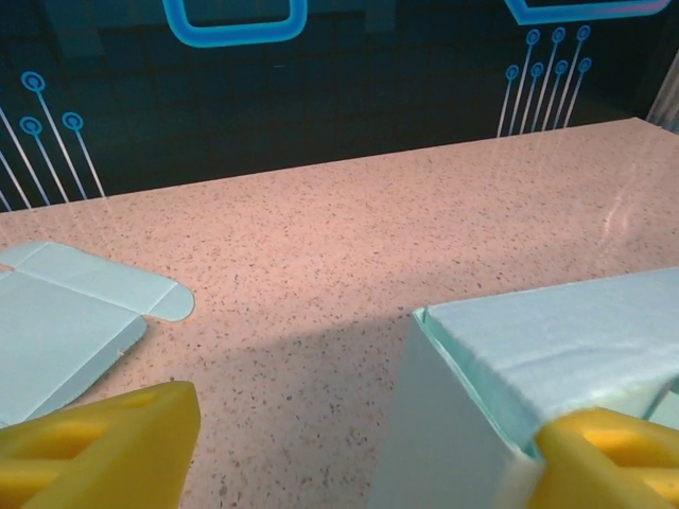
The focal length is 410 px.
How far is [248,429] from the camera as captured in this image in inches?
9.63

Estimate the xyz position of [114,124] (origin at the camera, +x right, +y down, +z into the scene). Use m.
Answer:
(-0.229, -0.131, 0.416)

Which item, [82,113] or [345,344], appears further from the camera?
[82,113]

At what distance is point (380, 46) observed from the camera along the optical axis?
448mm

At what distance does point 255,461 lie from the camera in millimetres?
230

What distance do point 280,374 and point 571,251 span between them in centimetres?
27.9

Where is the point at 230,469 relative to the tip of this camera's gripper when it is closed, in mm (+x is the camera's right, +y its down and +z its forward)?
(-61, 85, 134)

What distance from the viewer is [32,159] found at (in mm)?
413

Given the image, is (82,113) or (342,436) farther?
(82,113)

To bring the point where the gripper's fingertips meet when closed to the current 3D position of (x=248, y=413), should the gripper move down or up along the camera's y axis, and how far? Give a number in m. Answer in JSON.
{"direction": "down", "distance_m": 0.064}

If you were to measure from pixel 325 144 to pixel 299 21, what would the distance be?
135 millimetres

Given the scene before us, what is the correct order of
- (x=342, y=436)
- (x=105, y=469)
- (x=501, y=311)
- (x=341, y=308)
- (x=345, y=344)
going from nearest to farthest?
1. (x=105, y=469)
2. (x=501, y=311)
3. (x=342, y=436)
4. (x=345, y=344)
5. (x=341, y=308)

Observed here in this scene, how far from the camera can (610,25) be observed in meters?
0.514

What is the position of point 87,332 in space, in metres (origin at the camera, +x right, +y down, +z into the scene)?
(-0.185, 0.058, 0.300)

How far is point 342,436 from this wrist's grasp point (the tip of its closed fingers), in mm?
165

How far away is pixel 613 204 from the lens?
433 millimetres

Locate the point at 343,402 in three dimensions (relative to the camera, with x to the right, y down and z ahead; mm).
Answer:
(2, 93, 258)

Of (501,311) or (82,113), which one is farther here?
(82,113)

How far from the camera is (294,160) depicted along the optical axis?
0.497 metres

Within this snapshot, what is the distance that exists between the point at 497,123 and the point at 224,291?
426mm

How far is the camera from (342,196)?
44.8 cm

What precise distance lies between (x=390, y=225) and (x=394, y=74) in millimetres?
189

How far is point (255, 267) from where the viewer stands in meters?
0.359

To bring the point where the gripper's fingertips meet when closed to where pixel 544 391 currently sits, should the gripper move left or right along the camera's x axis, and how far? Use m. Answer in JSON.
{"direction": "right", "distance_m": 0.037}

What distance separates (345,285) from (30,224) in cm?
33.2

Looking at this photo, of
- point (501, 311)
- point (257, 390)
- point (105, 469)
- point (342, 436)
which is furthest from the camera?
point (257, 390)

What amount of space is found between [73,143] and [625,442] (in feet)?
1.614
